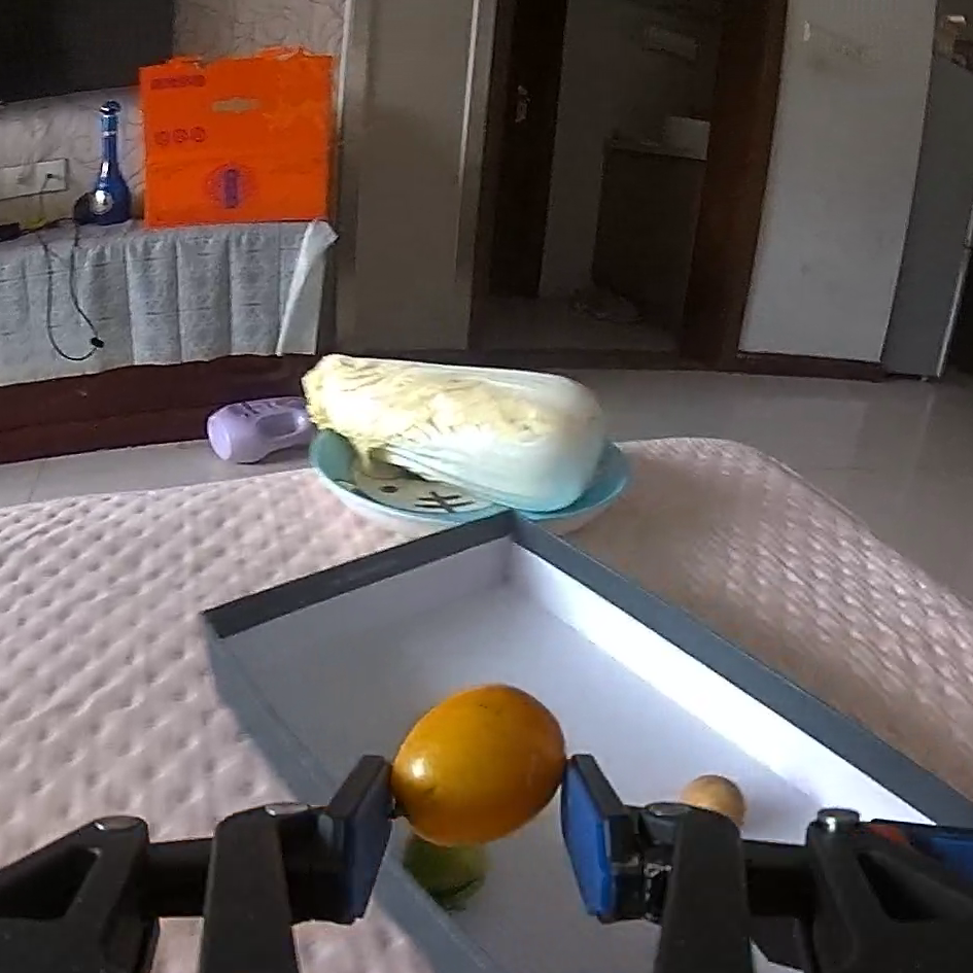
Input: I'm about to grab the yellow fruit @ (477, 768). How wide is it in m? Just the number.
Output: 0.036
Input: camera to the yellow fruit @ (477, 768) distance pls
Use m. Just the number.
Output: 0.144
